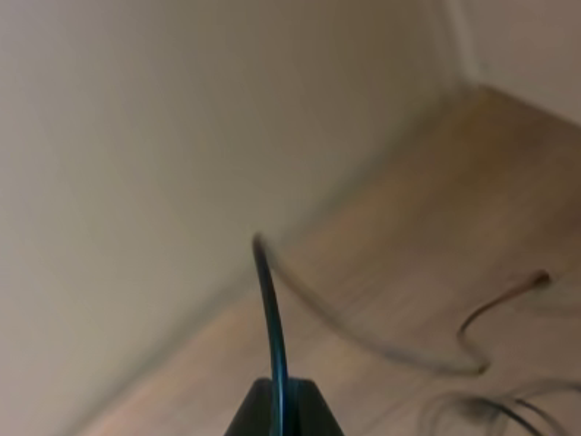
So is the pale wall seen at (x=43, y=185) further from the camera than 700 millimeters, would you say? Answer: nope
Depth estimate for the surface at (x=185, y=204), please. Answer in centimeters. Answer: about 52.9 centimeters
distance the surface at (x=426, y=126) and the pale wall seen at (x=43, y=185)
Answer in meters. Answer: about 0.426 meters
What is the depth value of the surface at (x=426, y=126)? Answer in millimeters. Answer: about 578 millimeters
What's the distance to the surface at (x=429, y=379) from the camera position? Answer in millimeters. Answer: about 421 millimeters
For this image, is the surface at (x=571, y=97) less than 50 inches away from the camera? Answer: yep
